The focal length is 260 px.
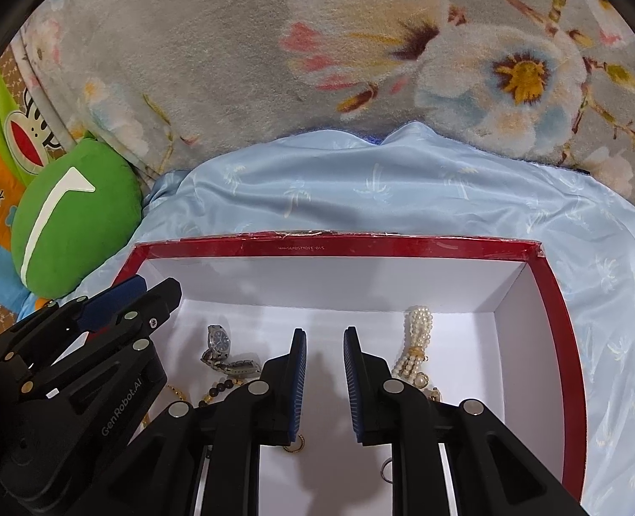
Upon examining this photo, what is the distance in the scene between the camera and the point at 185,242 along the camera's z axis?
0.192m

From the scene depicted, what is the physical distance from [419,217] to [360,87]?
0.535ft

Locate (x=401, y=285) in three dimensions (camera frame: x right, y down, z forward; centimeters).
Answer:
(6.1, 2.0, 18.4)

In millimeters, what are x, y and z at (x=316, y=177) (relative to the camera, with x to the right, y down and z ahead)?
(-1, -89, 280)

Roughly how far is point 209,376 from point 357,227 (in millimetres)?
199

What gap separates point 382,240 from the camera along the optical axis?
0.512 ft

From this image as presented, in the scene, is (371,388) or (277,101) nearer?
(371,388)

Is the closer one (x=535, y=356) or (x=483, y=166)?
(x=535, y=356)

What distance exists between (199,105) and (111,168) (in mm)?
239

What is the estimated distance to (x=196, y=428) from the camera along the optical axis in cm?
6.0

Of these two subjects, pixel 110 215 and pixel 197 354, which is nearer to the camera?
pixel 197 354

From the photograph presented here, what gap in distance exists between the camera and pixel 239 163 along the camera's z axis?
1.060ft

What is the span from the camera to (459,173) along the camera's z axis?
22.7cm

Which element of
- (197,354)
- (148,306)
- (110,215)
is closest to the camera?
(148,306)

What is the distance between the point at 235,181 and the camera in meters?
0.322

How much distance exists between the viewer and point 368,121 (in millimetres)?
288

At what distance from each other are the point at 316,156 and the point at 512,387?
0.286m

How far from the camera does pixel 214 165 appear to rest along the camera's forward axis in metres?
0.345

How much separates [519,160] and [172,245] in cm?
39.9

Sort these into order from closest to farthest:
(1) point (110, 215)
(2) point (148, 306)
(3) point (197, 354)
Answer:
(2) point (148, 306) < (3) point (197, 354) < (1) point (110, 215)

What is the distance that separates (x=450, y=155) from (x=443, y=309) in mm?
153

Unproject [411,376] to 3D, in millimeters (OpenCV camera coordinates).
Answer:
(69, 86, 169)

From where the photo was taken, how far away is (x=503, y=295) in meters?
0.169
